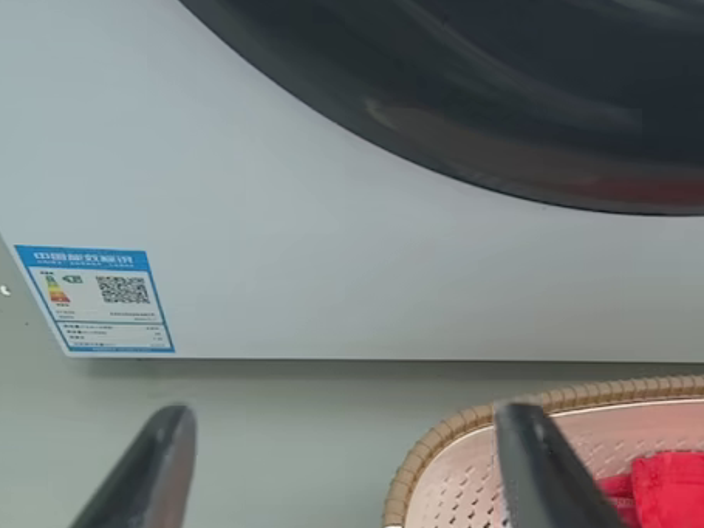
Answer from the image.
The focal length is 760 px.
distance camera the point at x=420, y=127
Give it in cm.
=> about 31.1 centimetres
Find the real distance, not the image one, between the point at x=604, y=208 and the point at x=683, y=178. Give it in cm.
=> about 3.4 centimetres
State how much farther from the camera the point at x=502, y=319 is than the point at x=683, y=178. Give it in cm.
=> about 14.0 centimetres
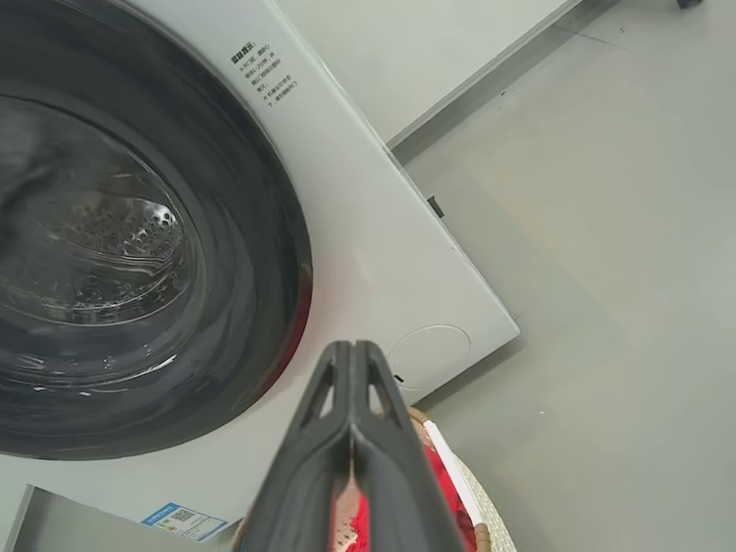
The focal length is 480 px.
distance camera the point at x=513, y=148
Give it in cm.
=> about 97.1 centimetres
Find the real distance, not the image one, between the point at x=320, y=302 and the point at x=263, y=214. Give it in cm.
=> about 12.1 centimetres
